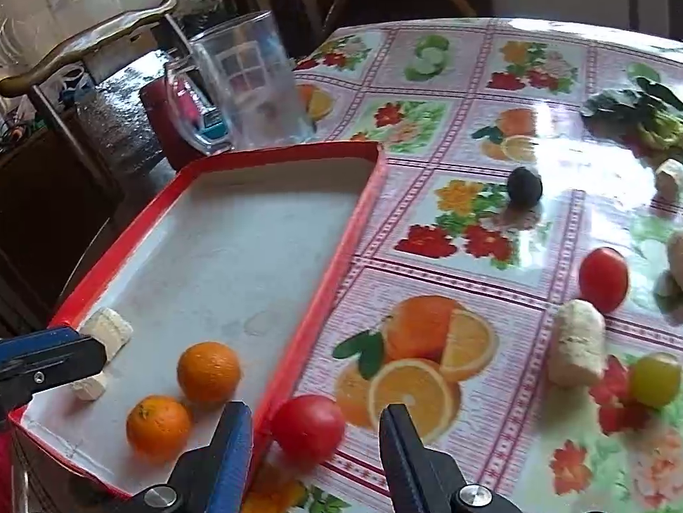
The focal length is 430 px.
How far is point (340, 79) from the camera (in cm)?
45.6
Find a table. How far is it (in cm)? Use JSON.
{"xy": [520, 458], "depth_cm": 16.3}
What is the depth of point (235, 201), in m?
0.380
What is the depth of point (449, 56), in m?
0.414
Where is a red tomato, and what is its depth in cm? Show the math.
Location: (308, 427)
Endpoints: (290, 398), (329, 459)
Size in the image = sqrt((329 - 290)^2 + (459 - 398)^2) = 72 px
Physical size ≈ 3.2 cm
Depth = focal length * physical size / size in the image = 430 * 3.2 / 72 = 19.1 cm
